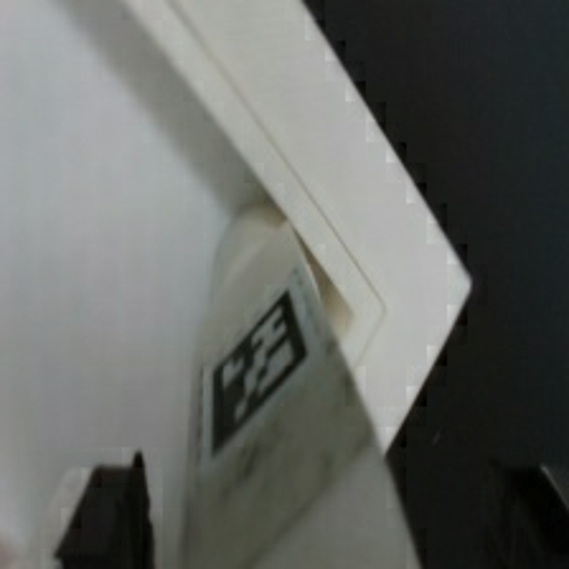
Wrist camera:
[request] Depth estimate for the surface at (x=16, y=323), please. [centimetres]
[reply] The surface at (x=16, y=323) sits about 13.5 centimetres away.
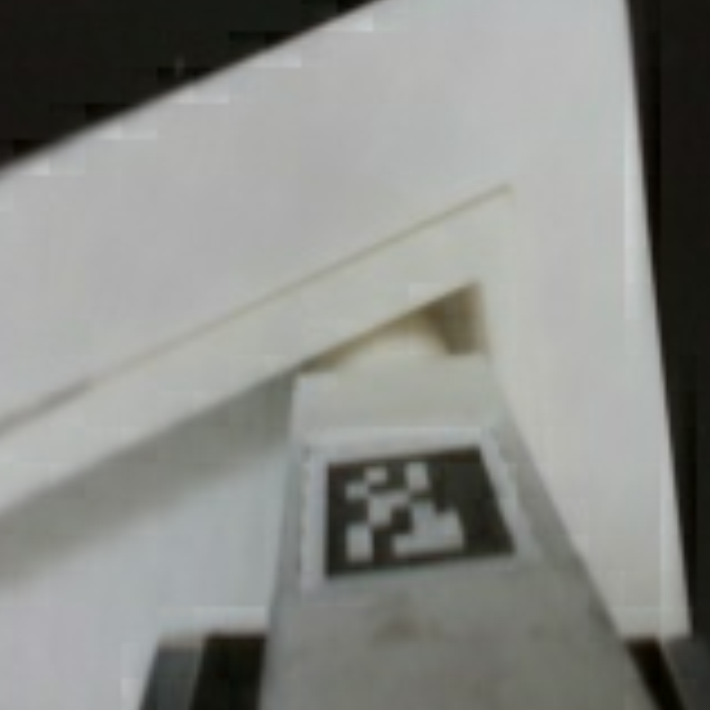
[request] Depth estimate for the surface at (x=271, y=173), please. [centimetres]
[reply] The surface at (x=271, y=173) sits about 11.1 centimetres away.
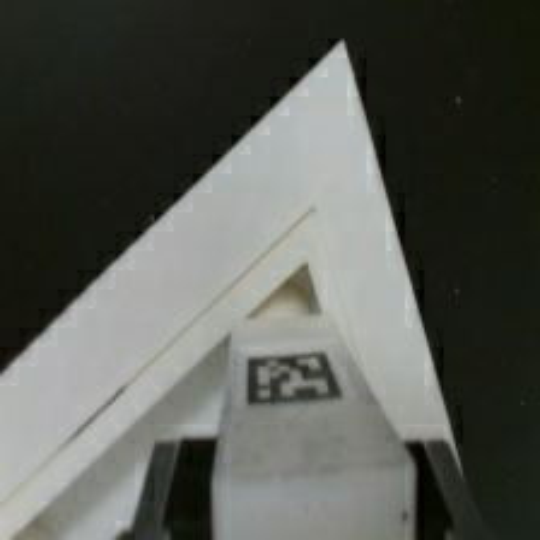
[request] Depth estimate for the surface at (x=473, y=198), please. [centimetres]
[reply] The surface at (x=473, y=198) sits about 14.9 centimetres away.
